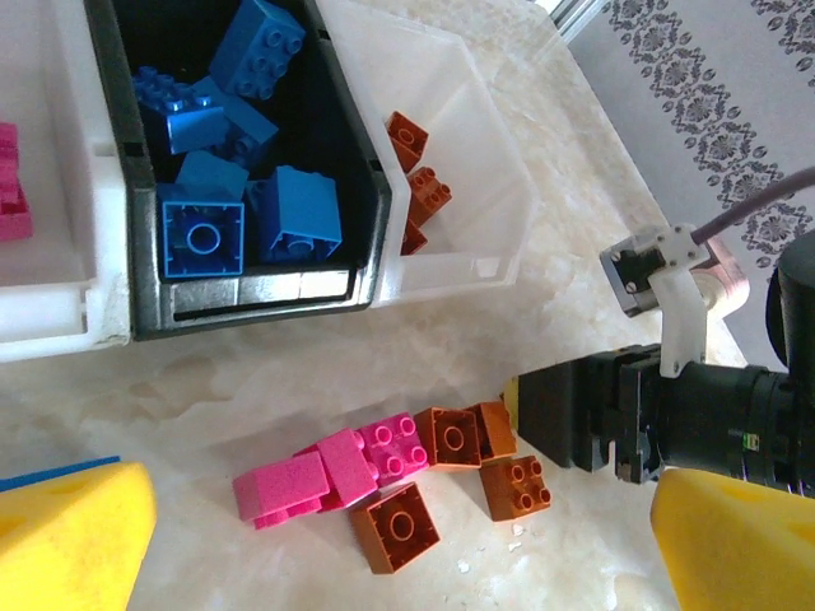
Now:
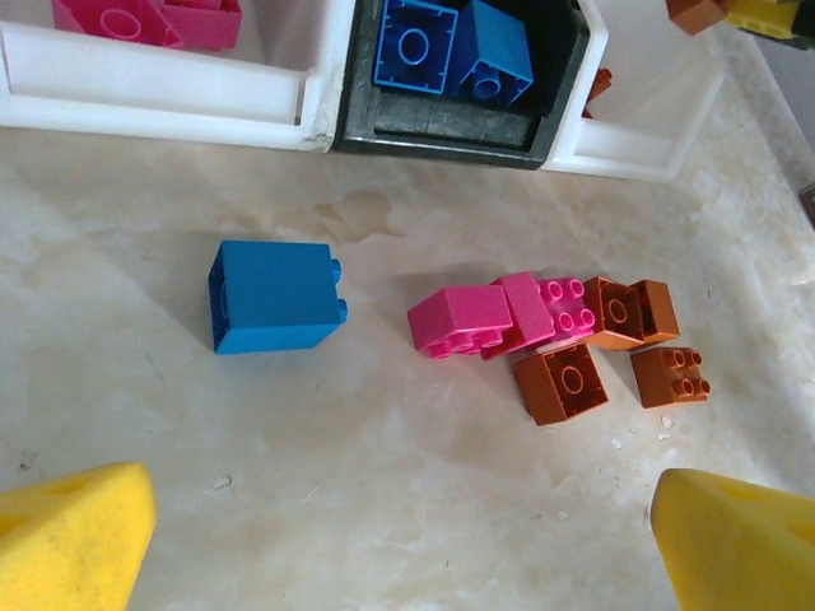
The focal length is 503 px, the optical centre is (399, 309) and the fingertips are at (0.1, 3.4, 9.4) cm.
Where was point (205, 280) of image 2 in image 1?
out of view
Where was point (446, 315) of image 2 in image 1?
[257, 496]
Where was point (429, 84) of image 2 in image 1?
[227, 268]
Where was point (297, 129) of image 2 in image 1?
[85, 335]
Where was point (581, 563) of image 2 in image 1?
out of view
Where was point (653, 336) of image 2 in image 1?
[489, 459]
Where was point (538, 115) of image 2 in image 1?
[354, 266]
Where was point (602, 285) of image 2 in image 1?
[437, 416]
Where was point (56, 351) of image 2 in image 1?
out of view
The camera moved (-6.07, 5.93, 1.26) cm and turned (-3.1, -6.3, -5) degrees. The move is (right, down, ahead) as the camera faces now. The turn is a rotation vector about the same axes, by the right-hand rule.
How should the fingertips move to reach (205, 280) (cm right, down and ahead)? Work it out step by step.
In image 1: out of view, so can't triangulate
Depth by eye ≈ 19.1 cm
Right of the camera = (x - centre x) · depth / focal length = (205 - 399) · 19.1 / 503 = -7.4 cm
Down from the camera = (y - centre y) · depth / focal length = (280 - 309) · 19.1 / 503 = -1.1 cm
Offset = (right, down, depth) - fingertips = (-7.4, -1.1, 19.1) - (0.1, 3.4, 9.4) = (-7.5, -4.5, 9.7) cm
Between the fingers? no
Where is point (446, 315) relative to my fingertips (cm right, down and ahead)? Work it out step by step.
In image 1: (257, 496)
Lens distortion: small
With the camera's turn undone = (257, 496) rotated by (3.1, 6.3, 5) degrees = (303, 451)
Parallax in x = 303 - 446 = -143 px
Pixels from centre = 303 - 399 = -96 px
Depth = (focal length · move right - pixels from centre · move ahead) / parallax = (503 · (-6.07) - (-96) · 1.26) / (-143) = (-3053.21 - (-120.96)) / (-143) = -2932.25 / (-143) = 20.5 cm
Right of the camera = (x - centre x) · depth / focal length = (446 - 399) · 20.5 / 503 = 1.9 cm
Down from the camera = (y - centre y) · depth / focal length = (315 - 309) · 20.5 / 503 = 0.2 cm
Offset = (right, down, depth) - fingertips = (1.9, 0.2, 20.5) - (0.1, 3.4, 9.4) = (1.8, -3.2, 11.1) cm
Between the fingers? no
